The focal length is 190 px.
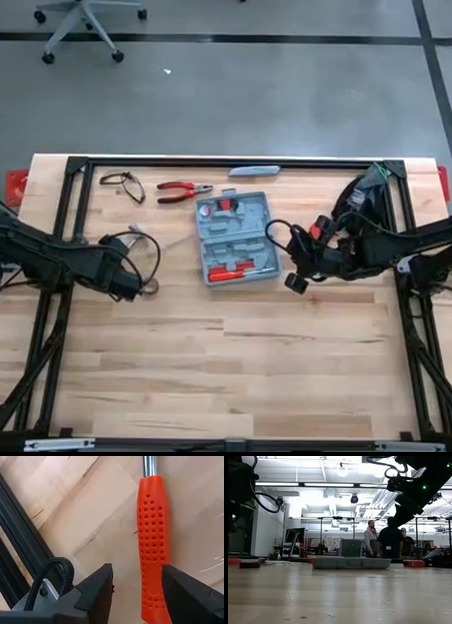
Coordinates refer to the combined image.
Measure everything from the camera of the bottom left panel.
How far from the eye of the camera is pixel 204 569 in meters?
0.130

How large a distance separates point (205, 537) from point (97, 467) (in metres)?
0.102

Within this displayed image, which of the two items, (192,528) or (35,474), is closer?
(192,528)

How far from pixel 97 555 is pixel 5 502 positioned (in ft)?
0.372

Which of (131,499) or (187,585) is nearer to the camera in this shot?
(187,585)

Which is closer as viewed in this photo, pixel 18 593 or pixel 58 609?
pixel 58 609

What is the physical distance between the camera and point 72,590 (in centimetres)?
7.3

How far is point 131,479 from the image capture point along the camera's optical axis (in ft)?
0.484

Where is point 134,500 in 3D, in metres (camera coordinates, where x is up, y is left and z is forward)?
(0.031, -0.018, 0.148)

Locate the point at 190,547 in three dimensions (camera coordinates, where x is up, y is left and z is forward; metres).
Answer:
(-0.005, -0.056, 0.133)

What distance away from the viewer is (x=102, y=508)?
16.1 cm

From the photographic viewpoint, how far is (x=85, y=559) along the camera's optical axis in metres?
0.173

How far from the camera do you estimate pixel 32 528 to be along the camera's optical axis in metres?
0.192

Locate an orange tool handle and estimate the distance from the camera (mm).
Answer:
[155, 544], 130 mm

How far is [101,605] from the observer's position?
0.077 metres

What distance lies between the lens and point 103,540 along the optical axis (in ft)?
0.536

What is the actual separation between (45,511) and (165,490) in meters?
0.118

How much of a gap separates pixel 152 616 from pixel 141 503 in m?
0.079
